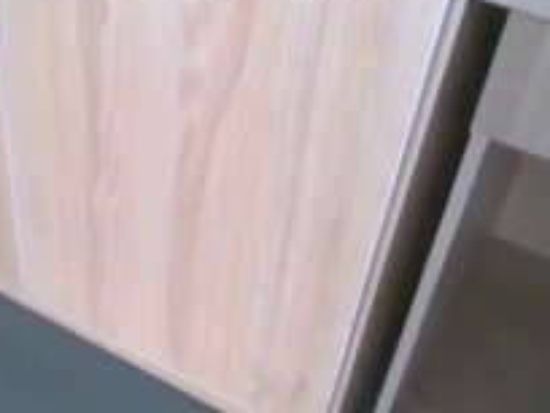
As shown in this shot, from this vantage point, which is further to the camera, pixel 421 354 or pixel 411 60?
pixel 421 354

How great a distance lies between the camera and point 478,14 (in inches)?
25.65

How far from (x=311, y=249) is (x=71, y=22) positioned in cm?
28.2

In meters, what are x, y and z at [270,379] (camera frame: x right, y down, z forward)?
(-0.007, 0.178, 0.914)

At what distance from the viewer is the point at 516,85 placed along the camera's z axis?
64.8cm

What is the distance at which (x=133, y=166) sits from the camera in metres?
0.820

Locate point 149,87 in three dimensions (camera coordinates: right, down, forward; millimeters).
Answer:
(-109, -99, 763)

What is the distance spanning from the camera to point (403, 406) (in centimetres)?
95.3

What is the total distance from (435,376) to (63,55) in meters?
0.519

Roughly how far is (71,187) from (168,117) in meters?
0.162

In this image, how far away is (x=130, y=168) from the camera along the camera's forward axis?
825mm

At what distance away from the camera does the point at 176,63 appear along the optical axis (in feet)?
2.414

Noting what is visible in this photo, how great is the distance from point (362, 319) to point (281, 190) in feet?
0.481

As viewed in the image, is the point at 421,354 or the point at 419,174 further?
the point at 421,354

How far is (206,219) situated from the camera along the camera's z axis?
821 mm

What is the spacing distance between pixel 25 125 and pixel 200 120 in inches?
7.97

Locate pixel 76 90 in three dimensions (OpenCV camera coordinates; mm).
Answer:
(-180, -103, 800)

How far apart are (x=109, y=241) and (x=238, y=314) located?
0.151 m

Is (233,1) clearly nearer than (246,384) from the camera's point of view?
Yes

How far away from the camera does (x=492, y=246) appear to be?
1132 mm

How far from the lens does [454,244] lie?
0.789m
